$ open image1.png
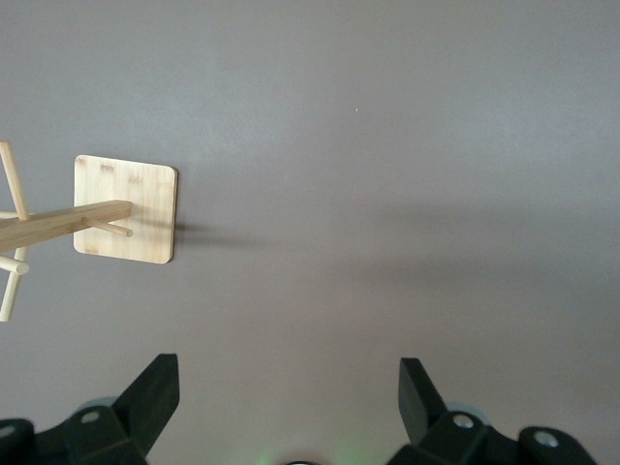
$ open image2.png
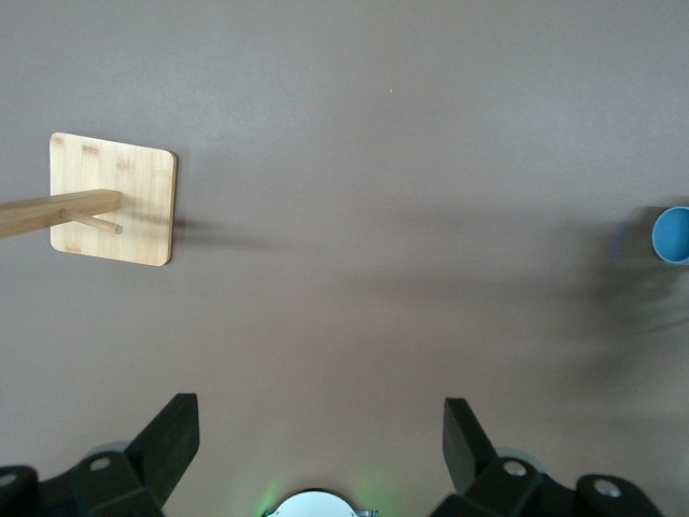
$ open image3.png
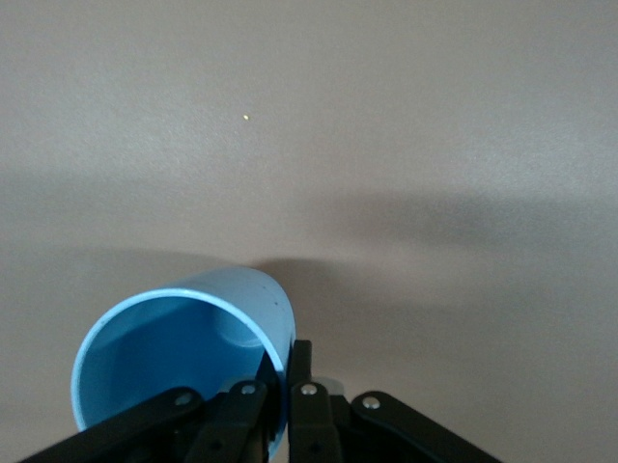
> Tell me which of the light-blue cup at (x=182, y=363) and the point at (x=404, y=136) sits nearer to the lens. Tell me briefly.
the light-blue cup at (x=182, y=363)
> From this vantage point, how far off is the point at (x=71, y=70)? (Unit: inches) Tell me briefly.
Approximately 8.9in.
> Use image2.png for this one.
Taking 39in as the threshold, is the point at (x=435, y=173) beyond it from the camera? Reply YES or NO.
NO.
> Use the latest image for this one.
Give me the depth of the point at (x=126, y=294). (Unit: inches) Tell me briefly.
9.6in, roughly.
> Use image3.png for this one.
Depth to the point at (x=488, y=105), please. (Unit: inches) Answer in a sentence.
I'd say 8.9in.
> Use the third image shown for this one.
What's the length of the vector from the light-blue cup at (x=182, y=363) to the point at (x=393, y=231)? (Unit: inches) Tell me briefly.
About 5.6in.
